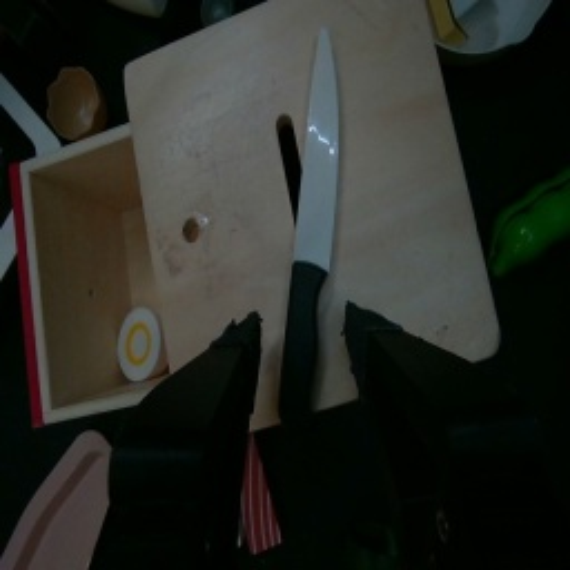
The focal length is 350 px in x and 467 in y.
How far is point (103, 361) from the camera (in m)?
0.240
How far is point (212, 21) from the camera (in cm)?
25.7
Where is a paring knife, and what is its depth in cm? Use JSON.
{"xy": [317, 201], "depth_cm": 15.5}
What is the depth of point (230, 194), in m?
0.167
